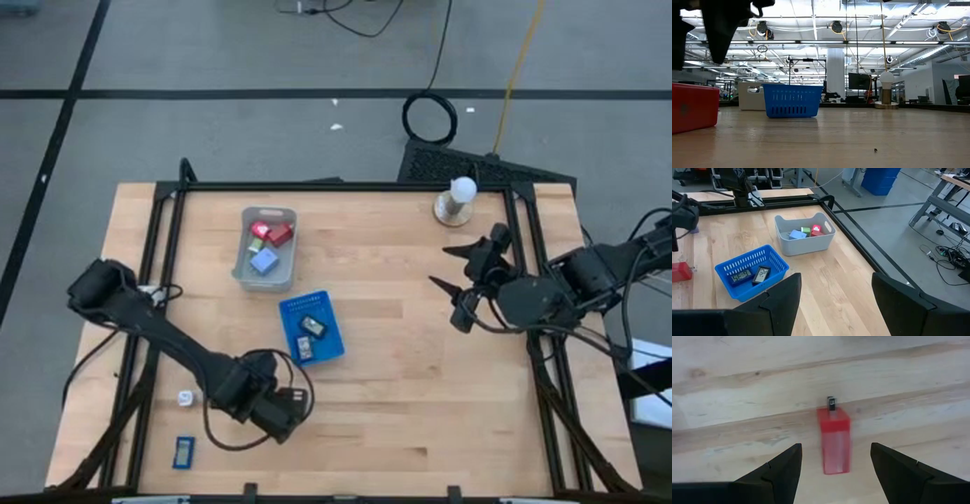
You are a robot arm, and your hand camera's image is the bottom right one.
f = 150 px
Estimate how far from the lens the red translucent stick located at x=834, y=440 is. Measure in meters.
0.13
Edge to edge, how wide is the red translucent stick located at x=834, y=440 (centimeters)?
3
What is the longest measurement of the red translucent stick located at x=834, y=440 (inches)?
3
